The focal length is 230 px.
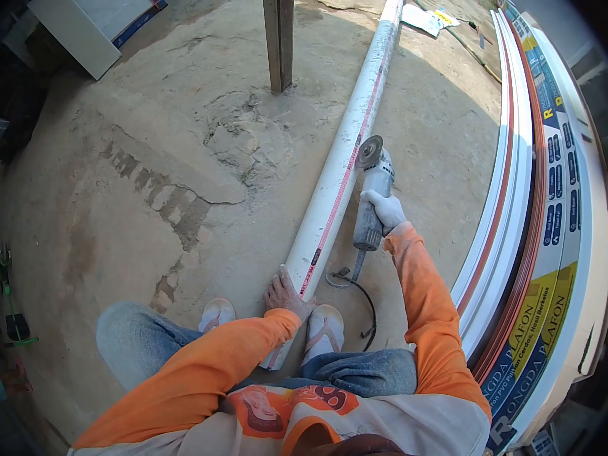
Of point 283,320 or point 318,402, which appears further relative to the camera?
point 283,320

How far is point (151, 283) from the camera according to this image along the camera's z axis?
0.582 metres

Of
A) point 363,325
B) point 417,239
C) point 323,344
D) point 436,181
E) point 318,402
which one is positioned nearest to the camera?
point 318,402

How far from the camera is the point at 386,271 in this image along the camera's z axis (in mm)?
609

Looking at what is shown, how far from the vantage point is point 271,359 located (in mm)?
480

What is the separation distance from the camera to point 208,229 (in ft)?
2.005

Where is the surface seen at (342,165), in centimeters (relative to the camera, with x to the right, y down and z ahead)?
(9.3, -14.8, 53.9)

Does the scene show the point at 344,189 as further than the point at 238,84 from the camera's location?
No

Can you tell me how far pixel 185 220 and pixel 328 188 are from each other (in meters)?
0.411

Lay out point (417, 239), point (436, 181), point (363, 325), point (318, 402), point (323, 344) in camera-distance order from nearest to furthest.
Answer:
point (318, 402) < point (417, 239) < point (323, 344) < point (363, 325) < point (436, 181)

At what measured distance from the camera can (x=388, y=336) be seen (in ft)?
1.890

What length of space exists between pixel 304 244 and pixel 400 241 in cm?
21.2

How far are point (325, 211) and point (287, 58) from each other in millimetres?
460

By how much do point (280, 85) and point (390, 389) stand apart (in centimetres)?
75.8

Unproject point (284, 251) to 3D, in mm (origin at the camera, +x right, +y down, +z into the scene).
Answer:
(-51, 61, 600)

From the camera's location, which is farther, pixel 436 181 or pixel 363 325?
pixel 436 181

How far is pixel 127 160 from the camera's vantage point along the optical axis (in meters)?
0.626

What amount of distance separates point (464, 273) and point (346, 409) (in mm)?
625

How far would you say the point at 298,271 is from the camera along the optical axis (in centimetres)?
50.6

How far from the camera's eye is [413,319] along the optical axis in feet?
1.182

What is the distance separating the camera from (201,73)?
666 mm

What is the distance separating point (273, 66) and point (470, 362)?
1.079 metres

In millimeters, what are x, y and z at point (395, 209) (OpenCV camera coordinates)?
(179, -37, 431)
